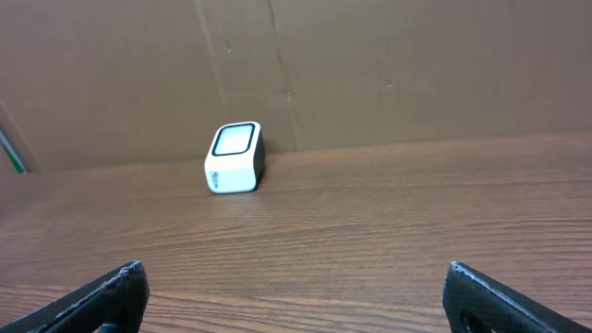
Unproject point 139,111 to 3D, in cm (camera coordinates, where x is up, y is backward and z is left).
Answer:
(12.9, -71.4, 36.9)

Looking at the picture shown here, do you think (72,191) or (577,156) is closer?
(577,156)

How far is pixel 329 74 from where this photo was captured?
1.904 ft

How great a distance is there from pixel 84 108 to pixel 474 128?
88.0cm

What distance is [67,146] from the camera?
0.825m

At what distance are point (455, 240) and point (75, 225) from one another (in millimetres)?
600

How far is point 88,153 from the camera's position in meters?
0.815

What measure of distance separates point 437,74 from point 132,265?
573 millimetres

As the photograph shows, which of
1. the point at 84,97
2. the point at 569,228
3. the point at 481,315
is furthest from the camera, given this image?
the point at 84,97

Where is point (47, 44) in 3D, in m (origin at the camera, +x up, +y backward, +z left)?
(0.279, -0.688, 0.569)

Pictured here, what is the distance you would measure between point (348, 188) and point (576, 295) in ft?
0.934

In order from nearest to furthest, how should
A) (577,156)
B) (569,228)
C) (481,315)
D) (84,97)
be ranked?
1. (481,315)
2. (569,228)
3. (577,156)
4. (84,97)

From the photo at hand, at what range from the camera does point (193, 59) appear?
0.624 meters

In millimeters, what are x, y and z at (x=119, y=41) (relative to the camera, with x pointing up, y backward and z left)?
(268, -643, 377)

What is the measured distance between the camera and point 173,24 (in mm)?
598

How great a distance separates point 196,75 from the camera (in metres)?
0.638

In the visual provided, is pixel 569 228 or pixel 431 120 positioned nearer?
pixel 569 228

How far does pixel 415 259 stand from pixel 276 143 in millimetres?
409

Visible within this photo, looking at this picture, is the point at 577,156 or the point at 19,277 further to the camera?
the point at 577,156

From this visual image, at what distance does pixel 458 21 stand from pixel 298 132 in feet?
1.123

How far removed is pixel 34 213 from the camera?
0.604m

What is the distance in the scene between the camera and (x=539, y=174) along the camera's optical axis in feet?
1.416

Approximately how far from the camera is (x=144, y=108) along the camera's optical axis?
0.706m
